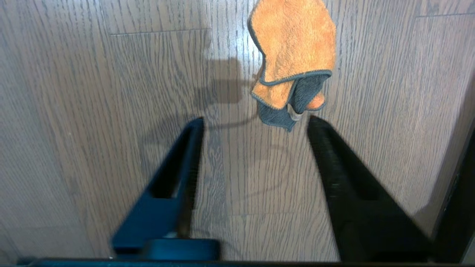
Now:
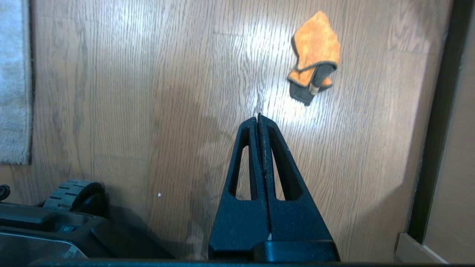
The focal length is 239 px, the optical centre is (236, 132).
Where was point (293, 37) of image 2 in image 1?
[250, 20]
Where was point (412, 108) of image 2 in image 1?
[452, 106]
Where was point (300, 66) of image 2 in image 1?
[268, 77]
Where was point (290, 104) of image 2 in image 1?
[261, 130]
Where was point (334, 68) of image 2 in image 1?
[326, 76]
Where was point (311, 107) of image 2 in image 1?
[294, 132]
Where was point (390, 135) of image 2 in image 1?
[414, 149]
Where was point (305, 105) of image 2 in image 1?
[285, 130]
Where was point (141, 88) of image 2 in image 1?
[30, 141]
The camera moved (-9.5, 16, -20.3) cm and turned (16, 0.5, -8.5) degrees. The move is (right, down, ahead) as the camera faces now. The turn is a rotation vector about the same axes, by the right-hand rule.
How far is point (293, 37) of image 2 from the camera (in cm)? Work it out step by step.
In image 1: (250, 20)
Lens distortion: small
With the camera's turn undone = (250, 20) rotated by (-16, -0.5, 8.5) degrees = (257, 96)
Shift in y = 96 - 37 = 59 px
Pixels from centre = 96 - 132 = -36 px
Depth = (focal length × move down - pixels from centre × move ahead) / shift = (239 × 16 - (-36) × (-20.3)) / 59 = (3824 - 730.8) / 59 = 3093.2 / 59 = 52.4 cm
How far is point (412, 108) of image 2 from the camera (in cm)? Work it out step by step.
In image 1: (452, 106)
Lens distortion: too large to triangulate
Estimated depth ≈ 54.0 cm
